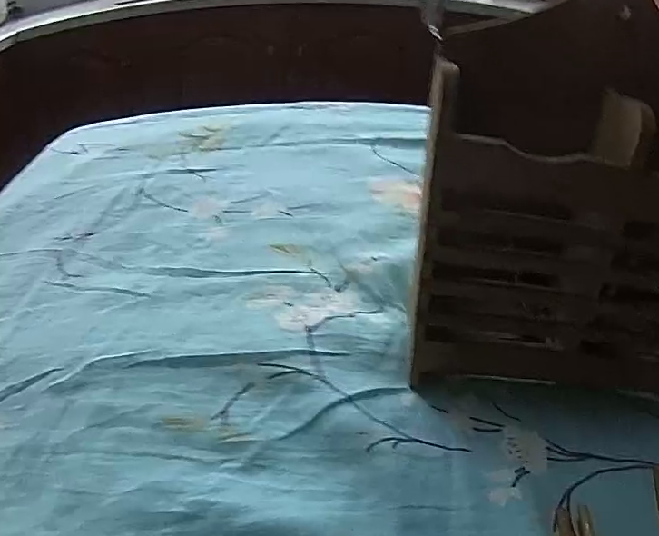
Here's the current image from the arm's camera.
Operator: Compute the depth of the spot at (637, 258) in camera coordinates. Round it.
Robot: around 21 cm
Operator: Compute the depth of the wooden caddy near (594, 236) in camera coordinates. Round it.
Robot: around 21 cm
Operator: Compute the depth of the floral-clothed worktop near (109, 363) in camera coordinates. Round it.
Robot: around 28 cm
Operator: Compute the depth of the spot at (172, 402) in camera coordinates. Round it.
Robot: around 25 cm
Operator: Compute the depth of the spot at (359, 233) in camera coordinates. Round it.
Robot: around 38 cm
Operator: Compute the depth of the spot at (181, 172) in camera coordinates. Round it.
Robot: around 47 cm
